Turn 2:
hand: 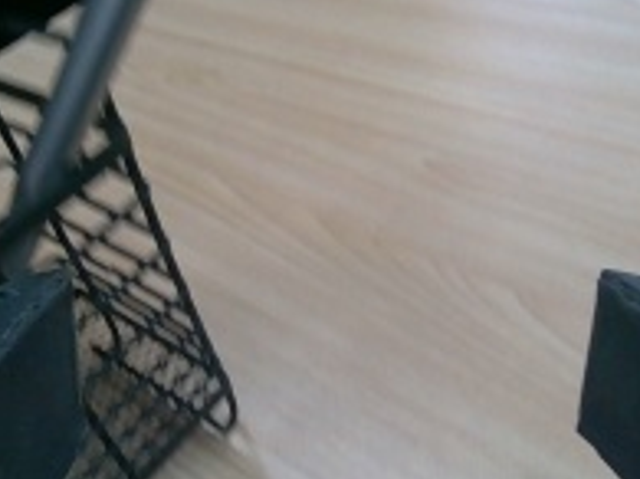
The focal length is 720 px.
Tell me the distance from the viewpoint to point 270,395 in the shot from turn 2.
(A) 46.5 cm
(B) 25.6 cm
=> B
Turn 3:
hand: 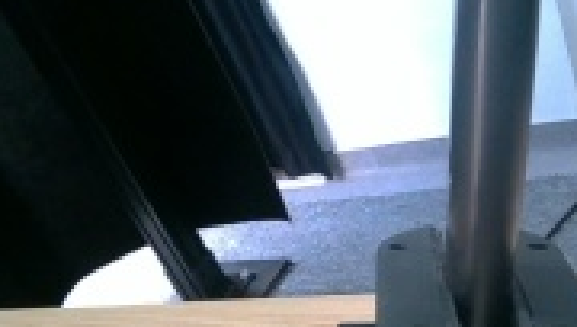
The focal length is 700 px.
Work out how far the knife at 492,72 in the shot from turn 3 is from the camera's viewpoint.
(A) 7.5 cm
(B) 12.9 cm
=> A
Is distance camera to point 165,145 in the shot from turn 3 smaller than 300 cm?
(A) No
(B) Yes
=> B
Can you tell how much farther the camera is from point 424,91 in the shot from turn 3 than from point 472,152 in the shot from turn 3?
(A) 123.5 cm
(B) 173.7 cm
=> B
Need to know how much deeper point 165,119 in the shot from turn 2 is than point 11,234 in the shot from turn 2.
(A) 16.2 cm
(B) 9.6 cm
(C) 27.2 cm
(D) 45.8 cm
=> C
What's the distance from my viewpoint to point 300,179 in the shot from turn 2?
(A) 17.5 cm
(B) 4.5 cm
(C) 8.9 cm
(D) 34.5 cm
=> D
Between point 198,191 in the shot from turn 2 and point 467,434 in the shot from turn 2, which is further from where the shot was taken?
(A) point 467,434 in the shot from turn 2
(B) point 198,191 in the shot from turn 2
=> B
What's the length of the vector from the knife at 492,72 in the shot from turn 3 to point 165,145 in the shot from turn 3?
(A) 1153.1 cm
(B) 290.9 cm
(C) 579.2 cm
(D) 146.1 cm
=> D
